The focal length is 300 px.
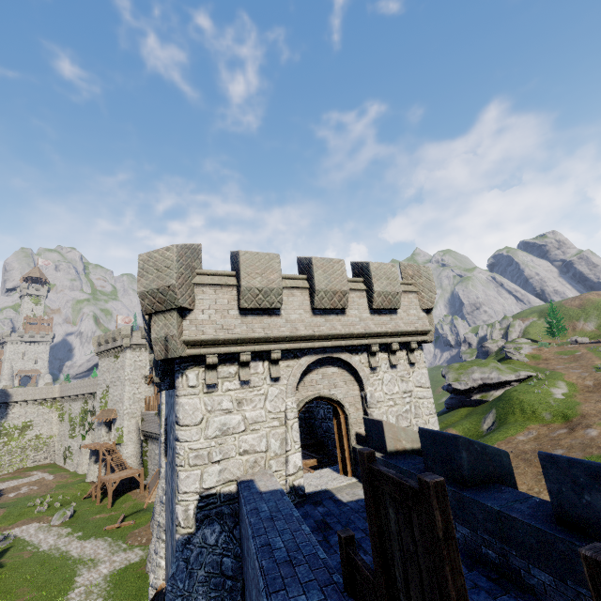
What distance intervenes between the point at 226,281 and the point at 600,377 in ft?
180

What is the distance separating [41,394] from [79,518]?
4201 centimetres

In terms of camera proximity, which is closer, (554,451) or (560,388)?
(554,451)

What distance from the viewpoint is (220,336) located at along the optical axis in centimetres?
884

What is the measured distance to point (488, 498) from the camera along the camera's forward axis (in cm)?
547

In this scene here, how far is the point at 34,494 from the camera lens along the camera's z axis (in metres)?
45.4

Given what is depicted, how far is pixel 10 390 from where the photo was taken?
60.0 m

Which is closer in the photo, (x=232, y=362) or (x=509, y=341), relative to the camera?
(x=232, y=362)

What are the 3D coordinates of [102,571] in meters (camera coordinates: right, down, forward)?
(-15.52, 21.27, 23.59)

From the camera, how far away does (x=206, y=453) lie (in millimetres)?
8352

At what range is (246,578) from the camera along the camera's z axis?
6.23m

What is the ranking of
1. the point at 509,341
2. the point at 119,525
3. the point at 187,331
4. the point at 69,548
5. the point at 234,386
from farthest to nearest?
the point at 509,341, the point at 119,525, the point at 69,548, the point at 234,386, the point at 187,331

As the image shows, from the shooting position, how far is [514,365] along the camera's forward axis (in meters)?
52.9

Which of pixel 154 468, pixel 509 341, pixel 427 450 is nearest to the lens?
pixel 427 450

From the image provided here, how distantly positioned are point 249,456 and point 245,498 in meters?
1.99

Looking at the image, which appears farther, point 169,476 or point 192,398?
point 169,476

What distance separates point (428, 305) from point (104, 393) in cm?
5404

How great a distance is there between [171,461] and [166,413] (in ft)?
15.6

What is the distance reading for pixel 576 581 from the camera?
13.0ft

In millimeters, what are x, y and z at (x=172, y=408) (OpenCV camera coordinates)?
(-4366, 3662, 10234)

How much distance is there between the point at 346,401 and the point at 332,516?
3.83 m

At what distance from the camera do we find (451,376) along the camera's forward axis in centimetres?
5388

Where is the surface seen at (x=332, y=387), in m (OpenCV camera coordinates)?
(1.18, 3.16, 10.93)
